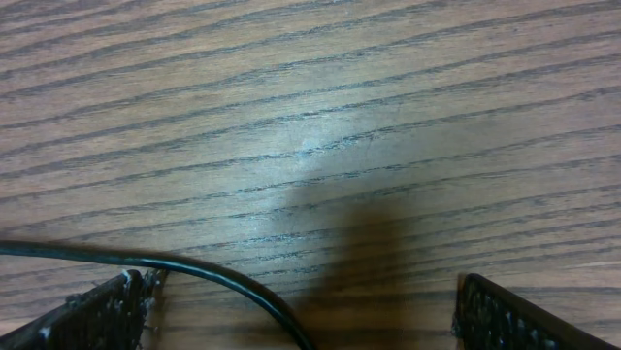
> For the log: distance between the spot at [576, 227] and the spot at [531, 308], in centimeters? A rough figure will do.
5 cm
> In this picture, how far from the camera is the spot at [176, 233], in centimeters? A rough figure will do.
11 cm
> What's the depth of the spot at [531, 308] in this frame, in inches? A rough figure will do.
3 in
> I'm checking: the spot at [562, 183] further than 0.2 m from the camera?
No
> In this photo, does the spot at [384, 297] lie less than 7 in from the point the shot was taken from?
Yes
